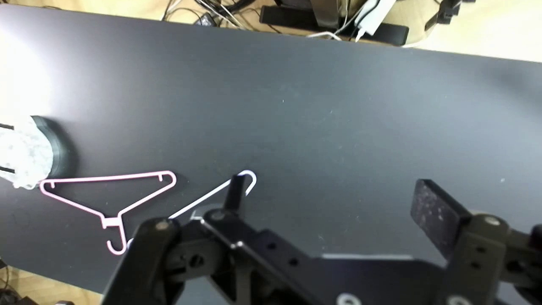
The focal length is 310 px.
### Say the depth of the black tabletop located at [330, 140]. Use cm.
I'd say 63 cm.

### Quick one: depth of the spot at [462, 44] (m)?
Close to 1.32 m.

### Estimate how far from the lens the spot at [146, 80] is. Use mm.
I'd estimate 686 mm.

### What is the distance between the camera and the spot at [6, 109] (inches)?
Close to 31 in.

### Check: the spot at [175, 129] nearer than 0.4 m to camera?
No.

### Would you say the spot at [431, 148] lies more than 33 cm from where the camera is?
Yes.

